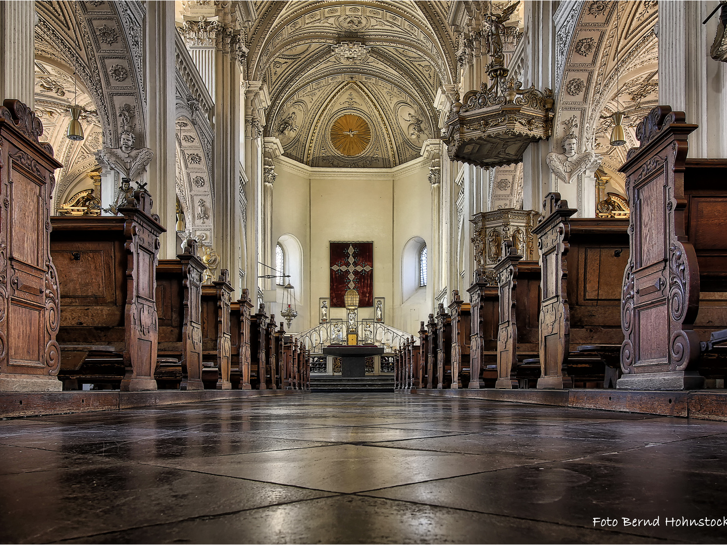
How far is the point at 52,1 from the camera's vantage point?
1069cm

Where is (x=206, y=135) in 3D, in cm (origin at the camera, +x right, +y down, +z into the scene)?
(-348, -303, 1498)

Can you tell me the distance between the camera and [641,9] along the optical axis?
11089 mm

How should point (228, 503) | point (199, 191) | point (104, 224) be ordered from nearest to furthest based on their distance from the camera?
1. point (228, 503)
2. point (104, 224)
3. point (199, 191)

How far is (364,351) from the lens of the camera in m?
21.8

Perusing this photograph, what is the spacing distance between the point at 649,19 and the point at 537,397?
9.83 meters

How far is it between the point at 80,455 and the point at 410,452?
2.23 ft

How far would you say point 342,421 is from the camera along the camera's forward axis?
8.30 feet

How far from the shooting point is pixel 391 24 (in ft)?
75.9

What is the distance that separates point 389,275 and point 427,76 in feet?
26.7

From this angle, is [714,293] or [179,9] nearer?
[714,293]

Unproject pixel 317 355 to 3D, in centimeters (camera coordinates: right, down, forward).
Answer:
(-160, 289, 2353)

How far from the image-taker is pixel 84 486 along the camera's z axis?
38.5 inches

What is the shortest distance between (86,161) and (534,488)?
2310 centimetres

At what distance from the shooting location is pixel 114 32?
9845 millimetres

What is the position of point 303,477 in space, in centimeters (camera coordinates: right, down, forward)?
(-9, 32, 104)

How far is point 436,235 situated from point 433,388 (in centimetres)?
1441

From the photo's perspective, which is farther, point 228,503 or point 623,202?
point 623,202

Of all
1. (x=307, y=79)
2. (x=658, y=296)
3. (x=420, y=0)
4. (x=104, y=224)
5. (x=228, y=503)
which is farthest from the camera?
(x=307, y=79)

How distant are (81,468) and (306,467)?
1.29 feet

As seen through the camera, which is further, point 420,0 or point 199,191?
point 420,0

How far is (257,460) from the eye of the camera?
49.9 inches

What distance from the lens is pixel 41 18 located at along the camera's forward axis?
10906mm
